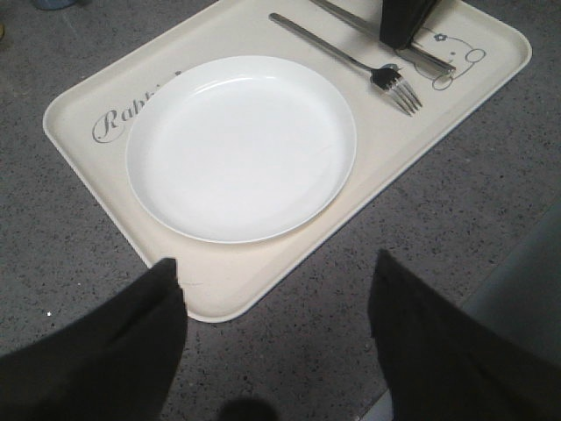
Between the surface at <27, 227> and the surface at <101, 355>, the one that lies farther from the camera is the surface at <27, 227>.
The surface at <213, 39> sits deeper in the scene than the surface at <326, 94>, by 2.5 inches.
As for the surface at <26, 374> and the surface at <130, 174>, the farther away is the surface at <130, 174>.
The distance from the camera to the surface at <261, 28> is 17.2 inches.
